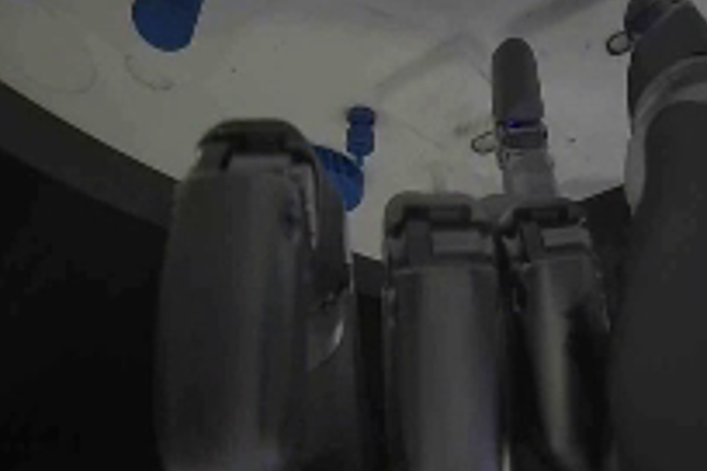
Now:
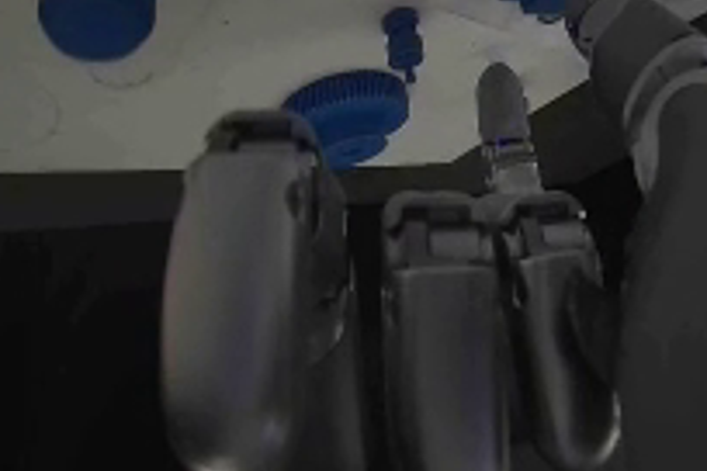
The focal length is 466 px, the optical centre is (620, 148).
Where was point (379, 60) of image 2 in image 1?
[340, 143]
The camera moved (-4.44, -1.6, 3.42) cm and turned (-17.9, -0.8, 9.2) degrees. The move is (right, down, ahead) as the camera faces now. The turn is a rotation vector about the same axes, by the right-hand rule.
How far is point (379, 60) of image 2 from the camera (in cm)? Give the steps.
In image 1: (340, 143)
Lens distortion: too large to triangulate
Estimated depth ≈ 18.1 cm
